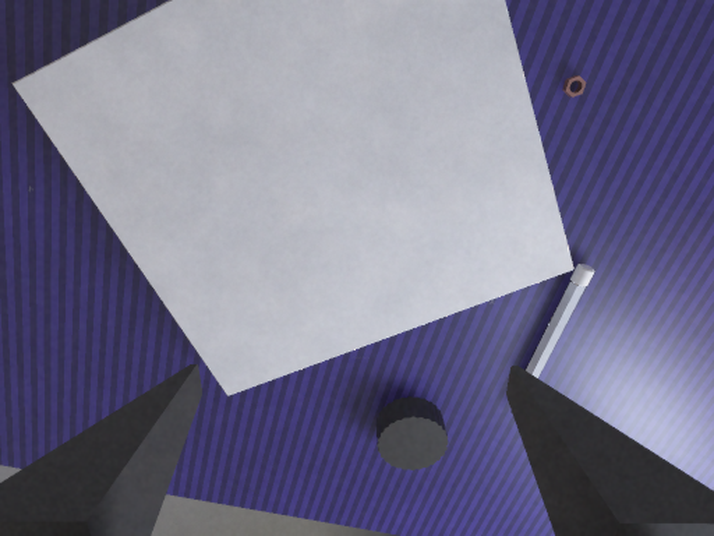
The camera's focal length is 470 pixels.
Please identify which of the nut at (579,87) and the cap at (412,433) is nearest the camera. the nut
The point at (172,535) or the box at (310,168), which one's closer? the box at (310,168)
Checking: how far is the point at (163,164) from my camera right now? approx. 25.1 cm
